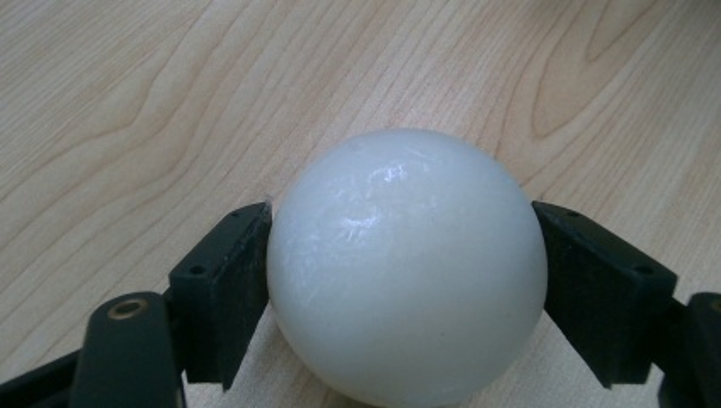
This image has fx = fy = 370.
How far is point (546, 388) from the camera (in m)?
0.104
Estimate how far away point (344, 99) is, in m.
0.131
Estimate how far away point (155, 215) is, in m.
0.120
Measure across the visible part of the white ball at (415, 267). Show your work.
Physical span ≈ 5.9 cm
Edges: (269, 267), (545, 267)
Span in the image = 545 - 269 = 276 px
